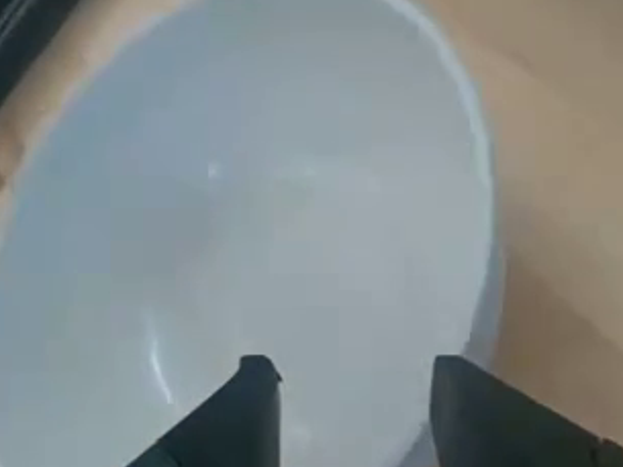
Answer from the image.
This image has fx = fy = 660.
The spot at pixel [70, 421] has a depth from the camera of 182 millimeters.
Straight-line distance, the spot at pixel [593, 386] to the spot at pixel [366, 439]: 59 millimeters.
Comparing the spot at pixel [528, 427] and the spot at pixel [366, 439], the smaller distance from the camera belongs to the spot at pixel [528, 427].
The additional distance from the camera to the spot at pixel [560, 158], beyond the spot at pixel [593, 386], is 26 millimeters.
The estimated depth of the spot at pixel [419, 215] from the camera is 183 millimeters.
